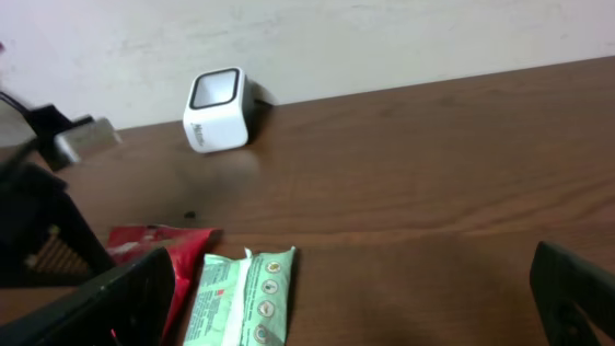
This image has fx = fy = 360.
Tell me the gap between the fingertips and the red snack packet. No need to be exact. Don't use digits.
thirty-four centimetres
